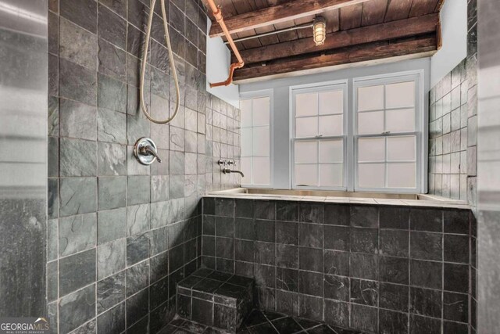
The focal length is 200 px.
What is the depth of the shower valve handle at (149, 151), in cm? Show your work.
Opposite edges: (147, 137), (147, 165)
Physical size ~ 18.1 cm
Apparent size = 165 - 137 = 28 px
Distance = focal length * physical size / apparent size = 200 * 18.1 / 28 = 129.3 cm
